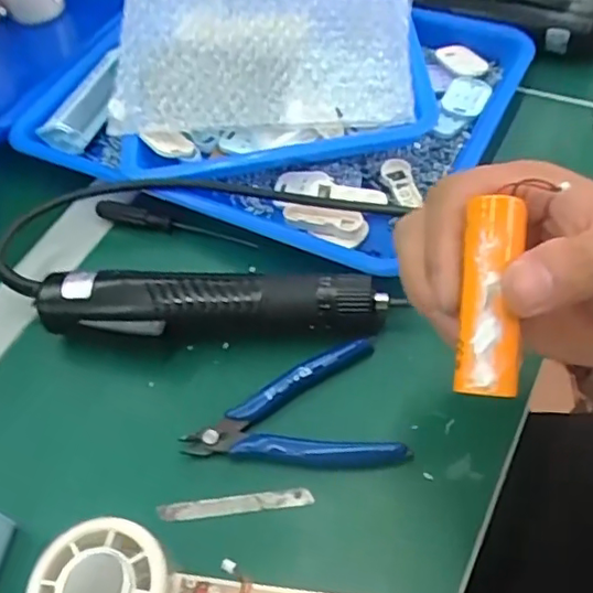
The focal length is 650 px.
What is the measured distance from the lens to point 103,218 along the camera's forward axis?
466mm

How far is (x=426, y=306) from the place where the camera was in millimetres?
257

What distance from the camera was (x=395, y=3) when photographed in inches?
19.38

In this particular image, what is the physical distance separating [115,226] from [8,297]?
0.297 feet

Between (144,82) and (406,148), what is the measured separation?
19.6 centimetres

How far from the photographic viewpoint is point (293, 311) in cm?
37.0

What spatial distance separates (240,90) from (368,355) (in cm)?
21.1

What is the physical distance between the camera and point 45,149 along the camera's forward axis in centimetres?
48.6

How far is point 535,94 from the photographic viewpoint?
48.4 centimetres

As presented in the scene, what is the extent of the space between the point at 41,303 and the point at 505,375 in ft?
0.91

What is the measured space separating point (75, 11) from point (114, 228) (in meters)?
0.31

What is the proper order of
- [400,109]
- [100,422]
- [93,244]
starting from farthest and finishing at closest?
[93,244]
[400,109]
[100,422]

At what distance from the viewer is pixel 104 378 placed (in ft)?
1.29

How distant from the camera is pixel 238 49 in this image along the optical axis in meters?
0.48

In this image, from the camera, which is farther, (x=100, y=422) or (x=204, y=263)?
(x=204, y=263)

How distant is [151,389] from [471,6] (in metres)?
0.38

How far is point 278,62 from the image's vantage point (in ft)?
1.54

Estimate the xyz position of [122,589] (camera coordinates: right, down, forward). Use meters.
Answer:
(-0.070, 0.119, 0.266)

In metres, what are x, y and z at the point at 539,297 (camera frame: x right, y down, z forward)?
(0.084, 0.000, 0.224)

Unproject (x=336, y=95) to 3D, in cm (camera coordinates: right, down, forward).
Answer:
(2.8, -14.0, 45.3)

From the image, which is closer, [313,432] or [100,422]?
[313,432]

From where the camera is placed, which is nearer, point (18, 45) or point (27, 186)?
point (27, 186)

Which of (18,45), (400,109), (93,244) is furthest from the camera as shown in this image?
(18,45)
